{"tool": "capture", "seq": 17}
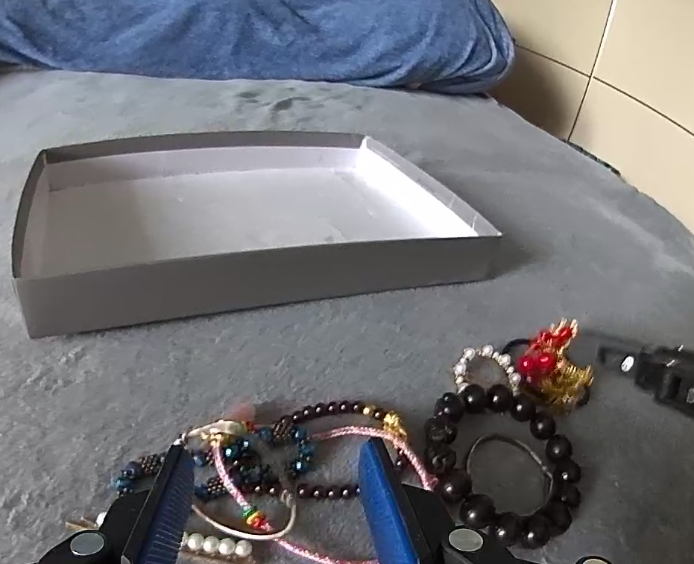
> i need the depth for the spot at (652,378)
17.1 cm.
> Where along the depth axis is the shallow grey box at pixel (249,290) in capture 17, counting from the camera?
22.4 cm.
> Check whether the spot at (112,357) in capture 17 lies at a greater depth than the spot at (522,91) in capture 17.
No.
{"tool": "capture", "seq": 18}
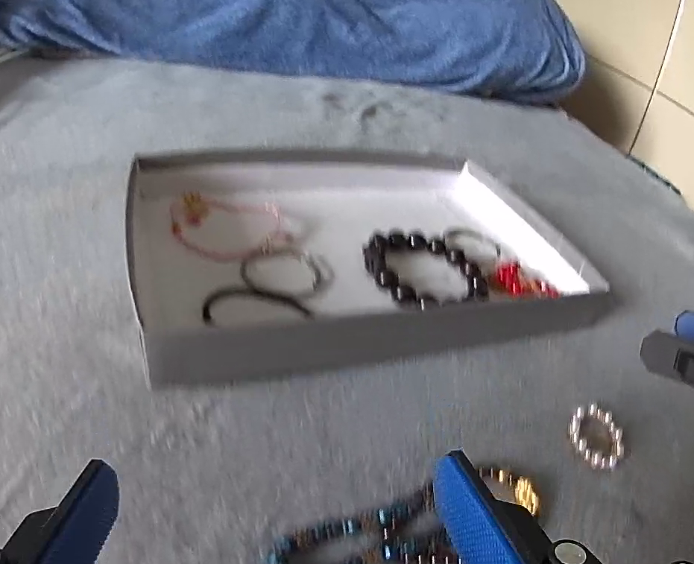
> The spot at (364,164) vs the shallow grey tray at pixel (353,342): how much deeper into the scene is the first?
16.4 cm.
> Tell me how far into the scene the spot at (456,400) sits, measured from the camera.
22.1 cm.
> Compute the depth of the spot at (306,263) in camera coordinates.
28.3 cm.
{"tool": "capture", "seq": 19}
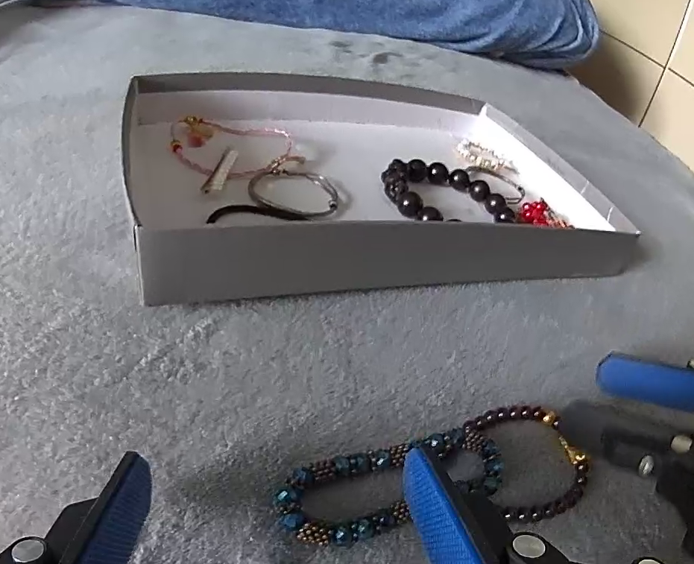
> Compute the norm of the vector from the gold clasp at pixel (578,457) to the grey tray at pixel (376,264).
11.2 cm.
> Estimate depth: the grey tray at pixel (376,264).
18.4 cm.
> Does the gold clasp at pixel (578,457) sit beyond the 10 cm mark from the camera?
Yes.
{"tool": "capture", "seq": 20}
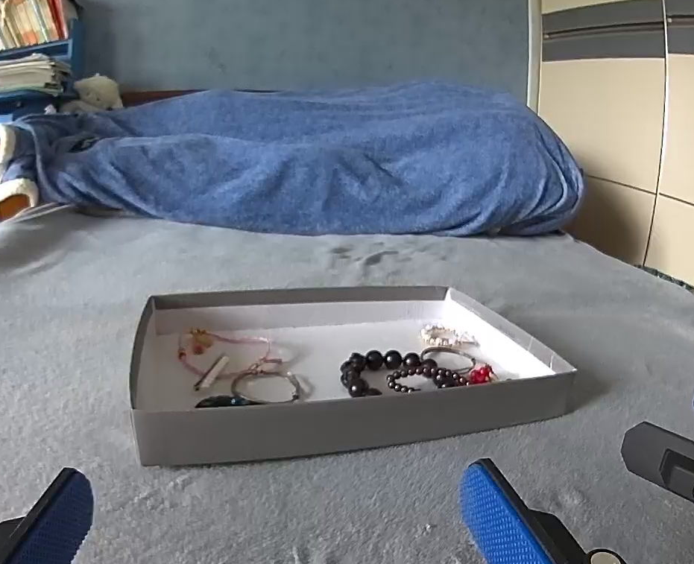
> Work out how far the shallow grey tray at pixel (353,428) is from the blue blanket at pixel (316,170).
78.5 cm.
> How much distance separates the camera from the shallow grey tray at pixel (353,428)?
23.8 cm.
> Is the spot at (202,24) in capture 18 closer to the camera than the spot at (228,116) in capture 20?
Yes.
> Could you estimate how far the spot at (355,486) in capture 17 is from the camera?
16.3 cm.
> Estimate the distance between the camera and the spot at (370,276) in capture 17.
26.1 cm.
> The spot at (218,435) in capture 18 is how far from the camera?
17.6 cm.
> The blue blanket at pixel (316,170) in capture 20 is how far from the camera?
95.5 cm.
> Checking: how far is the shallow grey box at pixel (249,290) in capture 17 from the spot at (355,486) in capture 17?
10.9 cm.
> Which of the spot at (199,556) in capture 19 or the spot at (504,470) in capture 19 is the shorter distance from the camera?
The spot at (199,556) in capture 19.
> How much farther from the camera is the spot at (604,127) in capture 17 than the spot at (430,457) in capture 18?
112.0 cm.
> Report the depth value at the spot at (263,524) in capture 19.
11.4 cm.
